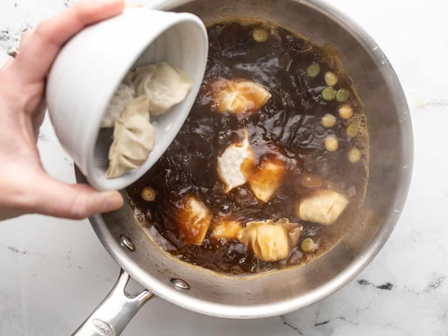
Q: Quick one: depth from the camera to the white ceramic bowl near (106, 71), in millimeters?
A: 389 mm
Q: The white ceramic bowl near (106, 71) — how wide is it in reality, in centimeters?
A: 10.8 cm
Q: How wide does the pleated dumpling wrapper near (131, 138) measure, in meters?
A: 0.028 m
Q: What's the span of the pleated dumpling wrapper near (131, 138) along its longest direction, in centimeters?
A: 5.4 cm
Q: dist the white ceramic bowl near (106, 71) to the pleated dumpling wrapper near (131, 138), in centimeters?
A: 5.4 cm
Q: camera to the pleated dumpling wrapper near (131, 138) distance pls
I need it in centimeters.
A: 42.5 cm
